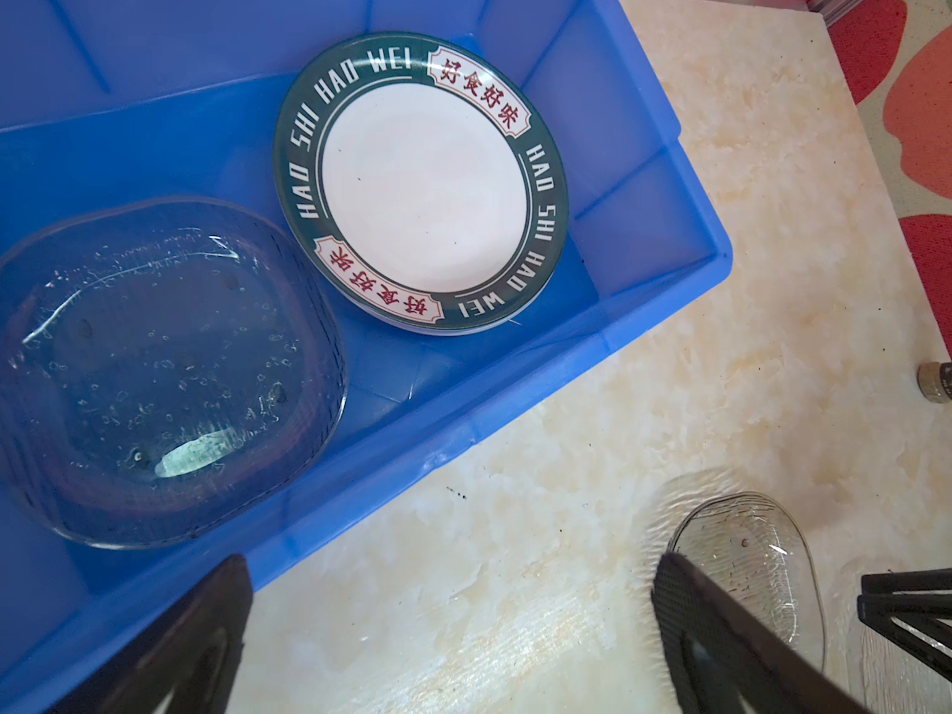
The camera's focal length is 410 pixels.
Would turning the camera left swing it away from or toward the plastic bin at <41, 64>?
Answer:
toward
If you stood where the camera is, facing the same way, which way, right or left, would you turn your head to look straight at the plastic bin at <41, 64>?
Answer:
left
